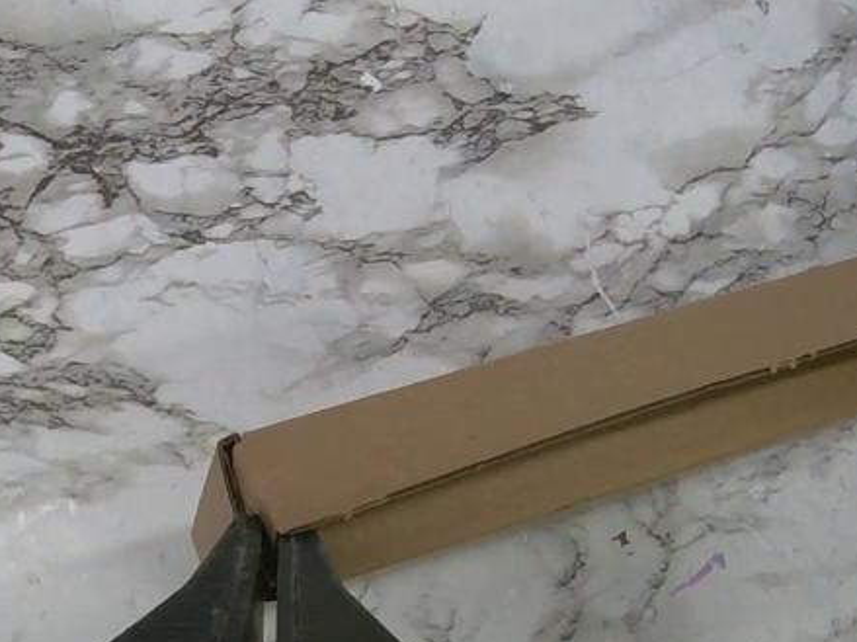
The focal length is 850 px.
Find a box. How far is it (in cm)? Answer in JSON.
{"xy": [444, 461], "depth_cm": 15.7}
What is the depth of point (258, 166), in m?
0.305
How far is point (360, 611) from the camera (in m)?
0.099
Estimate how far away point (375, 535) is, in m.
0.160
